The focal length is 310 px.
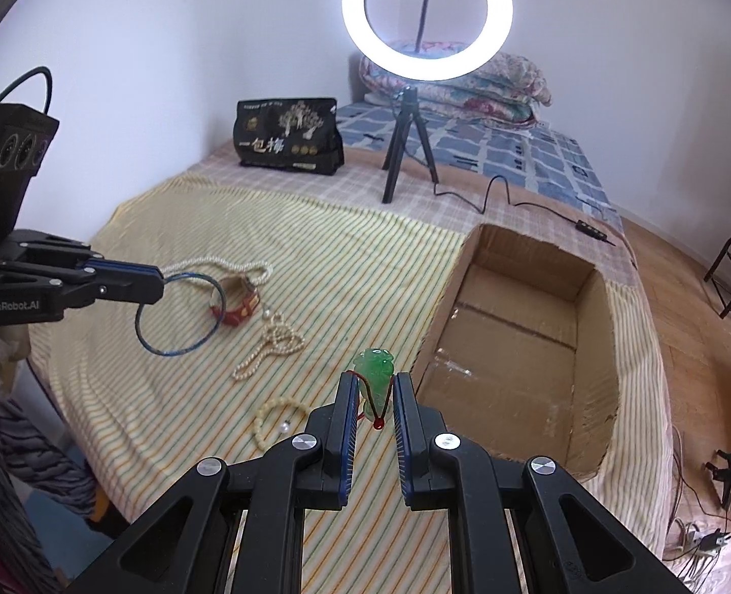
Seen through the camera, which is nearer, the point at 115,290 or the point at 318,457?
the point at 318,457

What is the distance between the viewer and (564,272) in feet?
1.068

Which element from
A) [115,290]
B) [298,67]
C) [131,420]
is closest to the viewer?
[115,290]

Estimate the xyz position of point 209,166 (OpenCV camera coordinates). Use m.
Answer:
(-0.358, -0.298, 0.607)

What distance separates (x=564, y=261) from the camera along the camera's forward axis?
0.320 meters

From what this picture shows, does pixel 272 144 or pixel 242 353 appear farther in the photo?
pixel 272 144

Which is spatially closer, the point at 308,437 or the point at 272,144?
the point at 308,437

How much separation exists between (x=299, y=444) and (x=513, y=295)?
33.1 centimetres

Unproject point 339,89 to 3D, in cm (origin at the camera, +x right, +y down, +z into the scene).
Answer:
(-11.0, -81.7, 103.5)

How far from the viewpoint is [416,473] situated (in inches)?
2.74

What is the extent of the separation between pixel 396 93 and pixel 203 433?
1242mm

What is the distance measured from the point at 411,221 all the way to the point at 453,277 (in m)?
0.181

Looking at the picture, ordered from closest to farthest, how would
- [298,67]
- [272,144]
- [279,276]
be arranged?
[279,276] < [272,144] < [298,67]

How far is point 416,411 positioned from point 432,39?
132.3cm

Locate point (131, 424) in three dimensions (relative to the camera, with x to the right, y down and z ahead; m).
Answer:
(-0.230, 0.123, 0.222)

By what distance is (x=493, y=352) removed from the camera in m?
0.289

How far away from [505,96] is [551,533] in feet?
4.063

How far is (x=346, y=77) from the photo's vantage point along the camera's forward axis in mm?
1032

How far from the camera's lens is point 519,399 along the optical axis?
0.251 meters

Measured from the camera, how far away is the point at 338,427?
0.085 meters

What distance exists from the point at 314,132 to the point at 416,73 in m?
0.224

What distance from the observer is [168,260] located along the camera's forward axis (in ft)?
1.252

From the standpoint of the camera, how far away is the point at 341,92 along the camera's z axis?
1.056 m
